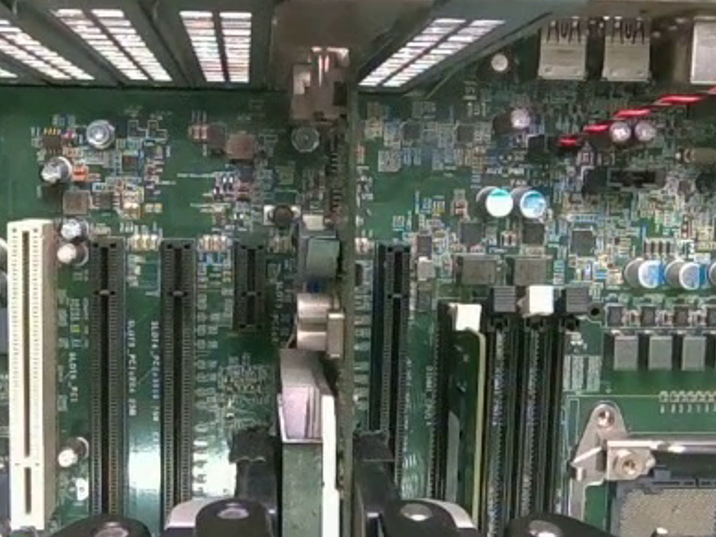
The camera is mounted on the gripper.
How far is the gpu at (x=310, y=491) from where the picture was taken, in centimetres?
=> 13.6
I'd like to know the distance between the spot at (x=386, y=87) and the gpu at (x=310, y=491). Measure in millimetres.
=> 112
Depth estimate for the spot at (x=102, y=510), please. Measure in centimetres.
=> 20.8
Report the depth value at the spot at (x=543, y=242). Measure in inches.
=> 8.7
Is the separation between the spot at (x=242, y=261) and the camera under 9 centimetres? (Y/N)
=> N.
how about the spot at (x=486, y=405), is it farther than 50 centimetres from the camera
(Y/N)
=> N.
